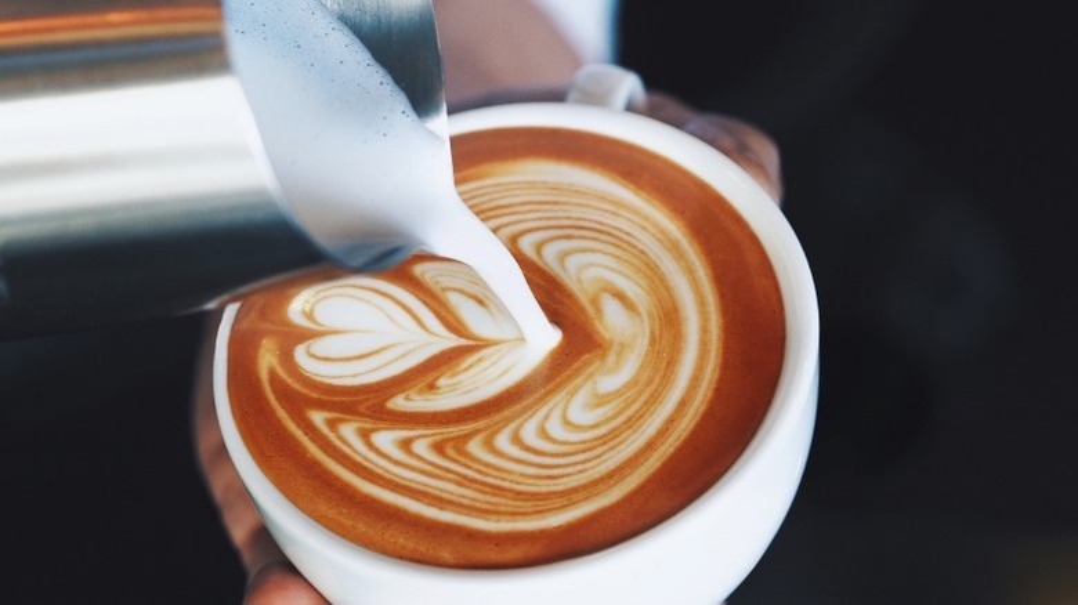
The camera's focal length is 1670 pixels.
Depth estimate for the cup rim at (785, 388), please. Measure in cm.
25.9 centimetres
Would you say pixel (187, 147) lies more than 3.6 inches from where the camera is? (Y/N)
Y
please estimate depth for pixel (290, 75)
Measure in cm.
24.4 centimetres
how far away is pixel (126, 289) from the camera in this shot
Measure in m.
0.235 metres
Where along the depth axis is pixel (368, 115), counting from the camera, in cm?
25.6 centimetres
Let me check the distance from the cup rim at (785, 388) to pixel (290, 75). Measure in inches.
3.5 inches
